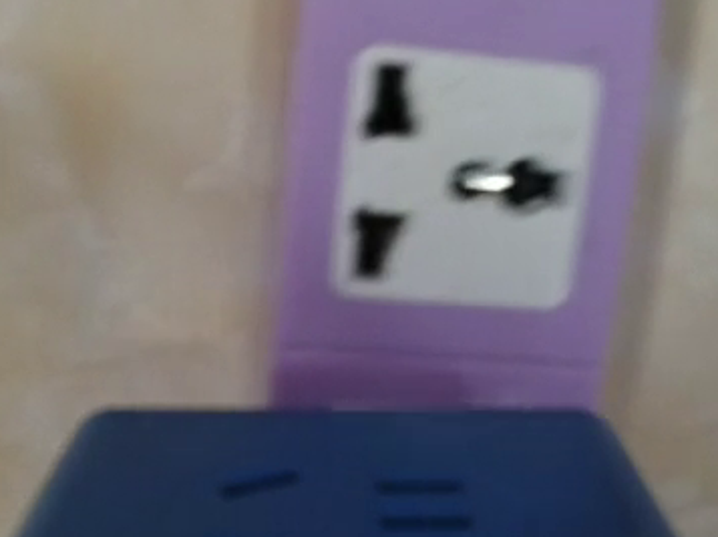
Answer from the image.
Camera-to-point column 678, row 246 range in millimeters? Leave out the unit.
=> 179
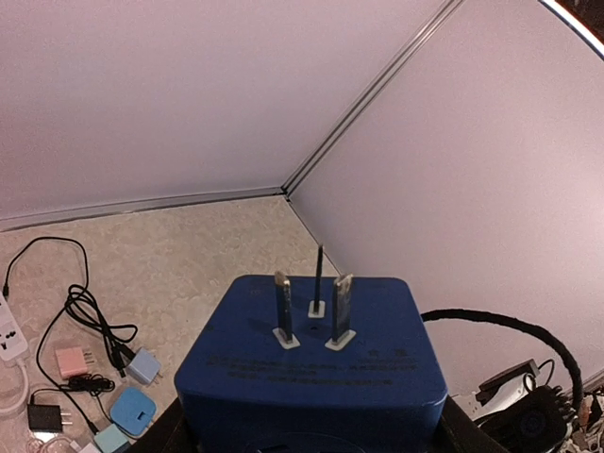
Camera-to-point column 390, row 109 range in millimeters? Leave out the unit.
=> 870
